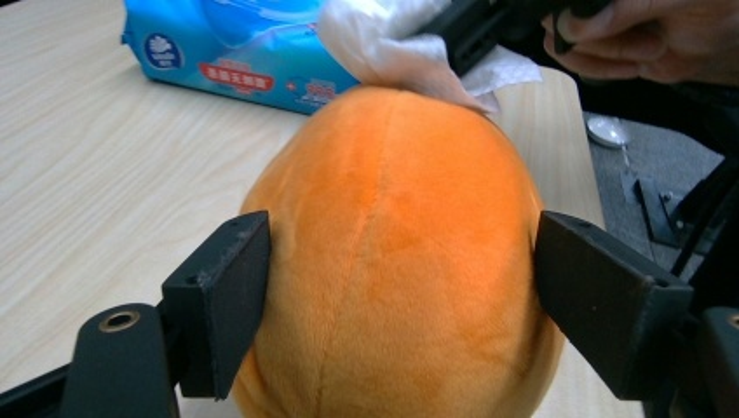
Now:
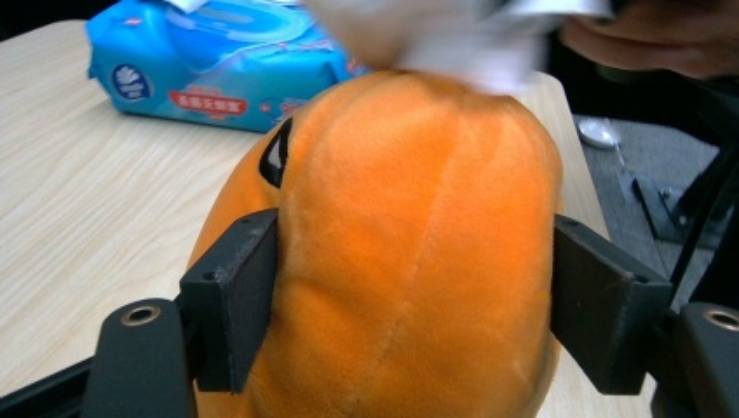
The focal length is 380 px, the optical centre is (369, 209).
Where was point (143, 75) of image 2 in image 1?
[176, 46]
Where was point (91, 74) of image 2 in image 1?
[124, 39]
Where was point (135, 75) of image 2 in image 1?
[167, 45]
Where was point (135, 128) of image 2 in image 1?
[163, 95]
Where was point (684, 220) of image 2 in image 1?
[680, 224]
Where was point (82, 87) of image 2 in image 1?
[112, 51]
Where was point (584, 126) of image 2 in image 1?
[593, 123]
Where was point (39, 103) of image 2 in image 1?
[70, 64]
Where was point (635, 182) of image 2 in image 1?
[637, 183]
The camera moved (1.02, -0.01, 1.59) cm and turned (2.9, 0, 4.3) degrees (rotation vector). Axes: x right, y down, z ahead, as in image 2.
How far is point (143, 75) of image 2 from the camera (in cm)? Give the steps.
In image 1: (176, 46)
Lens distortion: small
With the camera's turn undone = (176, 46) rotated by (-2.9, 0, -4.3) degrees = (169, 83)
Shift in x = 169 - 143 = 26 px
Pixels from centre = 169 - 369 = -200 px
Depth = (focal length × move right - pixels from centre × move ahead) / shift = (380 × 1.02 - (-200) × 1.59) / 26 = (387.6 - (-318)) / 26 = 705.6 / 26 = 27.1 cm
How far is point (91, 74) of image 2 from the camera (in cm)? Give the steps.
In image 1: (124, 39)
Lens distortion: small
With the camera's turn undone = (124, 39) rotated by (-2.9, 0, -4.3) degrees = (118, 80)
Shift in x = 118 - 91 = 27 px
Pixels from centre = 118 - 369 = -251 px
Depth = (focal length × move right - pixels from centre × move ahead) / shift = (380 × 1.02 - (-251) × 1.59) / 27 = (387.6 - (-399.09)) / 27 = 786.69 / 27 = 29.1 cm
